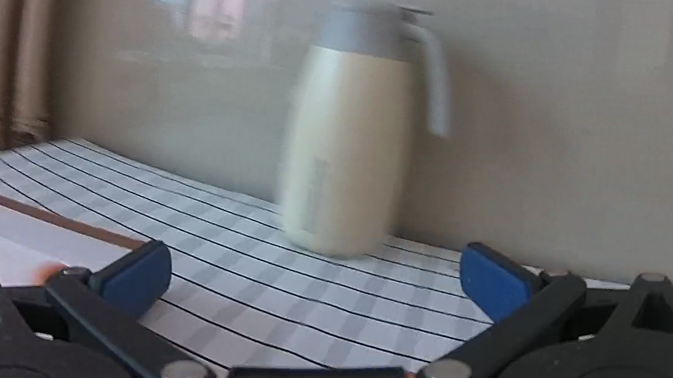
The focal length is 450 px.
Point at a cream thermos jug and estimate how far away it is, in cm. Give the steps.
Pixel: (349, 125)
Endpoints: (341, 255), (394, 5)
Size in the image = √((394 - 341)² + (255 - 5)²) = 256 px
Real size ≈ 27.4 cm
Distance = focal length × real size / size in the image = 450 × 27.4 / 256 = 48.2 cm
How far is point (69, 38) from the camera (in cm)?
74.3
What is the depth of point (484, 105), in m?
0.521
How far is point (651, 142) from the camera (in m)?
0.451
